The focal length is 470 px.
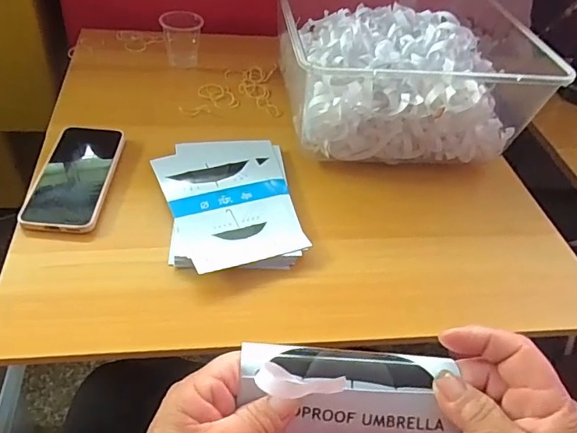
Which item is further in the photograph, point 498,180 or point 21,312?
point 498,180

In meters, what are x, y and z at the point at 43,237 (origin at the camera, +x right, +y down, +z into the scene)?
(-0.243, 0.021, 0.447)

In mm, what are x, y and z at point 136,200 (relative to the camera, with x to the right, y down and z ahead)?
(-168, -18, 504)

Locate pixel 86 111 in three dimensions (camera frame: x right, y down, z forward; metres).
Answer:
(-0.263, -0.136, 0.588)

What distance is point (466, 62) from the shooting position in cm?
56.3

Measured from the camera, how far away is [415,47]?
0.55 metres

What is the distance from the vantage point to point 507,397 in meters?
0.25

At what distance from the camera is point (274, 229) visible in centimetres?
48.7

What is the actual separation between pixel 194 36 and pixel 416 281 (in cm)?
48.4

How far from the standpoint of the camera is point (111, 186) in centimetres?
51.0

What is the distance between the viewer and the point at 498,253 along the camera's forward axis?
54.8 cm

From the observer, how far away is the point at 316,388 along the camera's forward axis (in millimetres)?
225

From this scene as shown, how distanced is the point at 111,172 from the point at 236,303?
0.22 meters

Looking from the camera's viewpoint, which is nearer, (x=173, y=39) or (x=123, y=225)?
(x=123, y=225)

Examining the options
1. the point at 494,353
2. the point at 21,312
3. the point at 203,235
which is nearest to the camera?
the point at 494,353

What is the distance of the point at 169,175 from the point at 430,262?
30.1cm

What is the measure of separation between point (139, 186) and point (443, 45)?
37.4 cm

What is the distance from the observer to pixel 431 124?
55.6 centimetres

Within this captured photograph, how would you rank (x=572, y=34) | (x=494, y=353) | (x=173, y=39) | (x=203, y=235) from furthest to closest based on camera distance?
(x=572, y=34), (x=173, y=39), (x=203, y=235), (x=494, y=353)

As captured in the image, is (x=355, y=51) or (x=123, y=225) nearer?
(x=123, y=225)

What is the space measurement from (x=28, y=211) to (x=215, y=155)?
21.5 centimetres

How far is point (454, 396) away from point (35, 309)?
0.34 metres

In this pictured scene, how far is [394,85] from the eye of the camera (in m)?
0.54
